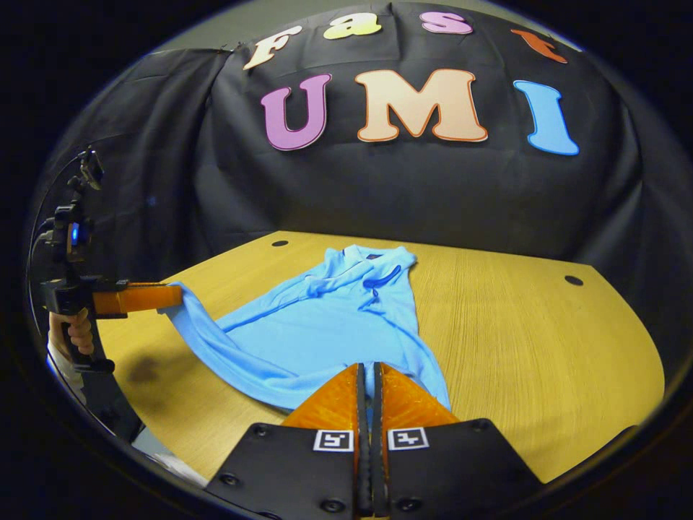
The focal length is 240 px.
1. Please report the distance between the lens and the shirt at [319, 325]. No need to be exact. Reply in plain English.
The photo places the shirt at [319, 325] at a depth of 33 cm.
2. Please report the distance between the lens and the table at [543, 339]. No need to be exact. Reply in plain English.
The photo places the table at [543, 339] at a depth of 22 cm.
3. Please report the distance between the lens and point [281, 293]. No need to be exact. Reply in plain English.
The photo places point [281, 293] at a depth of 41 cm.
